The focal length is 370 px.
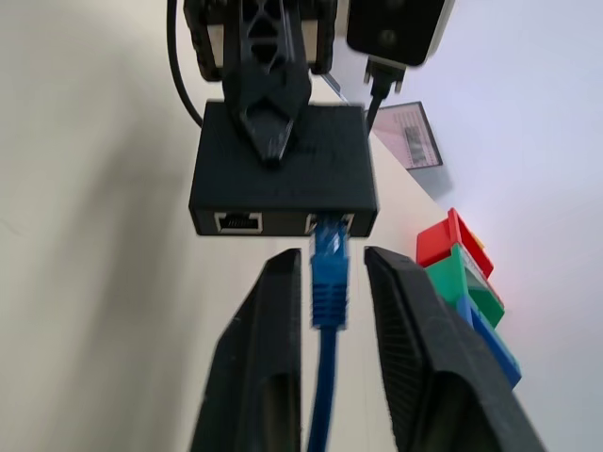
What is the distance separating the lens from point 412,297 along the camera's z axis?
2.82 inches

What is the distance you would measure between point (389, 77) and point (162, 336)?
0.185 meters

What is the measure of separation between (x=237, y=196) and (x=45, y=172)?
0.500 feet

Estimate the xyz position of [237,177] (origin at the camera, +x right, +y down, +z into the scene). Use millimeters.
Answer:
(-18, -15, 113)

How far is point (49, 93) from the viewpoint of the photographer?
225 mm

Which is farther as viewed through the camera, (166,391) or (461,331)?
(166,391)

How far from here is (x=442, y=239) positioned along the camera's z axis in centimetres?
58.9

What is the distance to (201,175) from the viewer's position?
0.113 m

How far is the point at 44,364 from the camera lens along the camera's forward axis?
0.165 meters

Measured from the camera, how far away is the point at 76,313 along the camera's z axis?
18.4cm

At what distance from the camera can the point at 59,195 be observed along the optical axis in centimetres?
20.2

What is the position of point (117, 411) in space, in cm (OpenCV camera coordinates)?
(-8.7, 9.0, 17.8)

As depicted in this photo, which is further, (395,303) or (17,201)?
(17,201)

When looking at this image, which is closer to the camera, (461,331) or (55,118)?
(461,331)

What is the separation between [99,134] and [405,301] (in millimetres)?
239

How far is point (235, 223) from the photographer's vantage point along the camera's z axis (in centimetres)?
11.5

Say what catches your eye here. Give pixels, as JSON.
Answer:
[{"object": "blue cable", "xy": [326, 310]}]

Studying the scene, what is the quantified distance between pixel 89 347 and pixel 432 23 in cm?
21.4
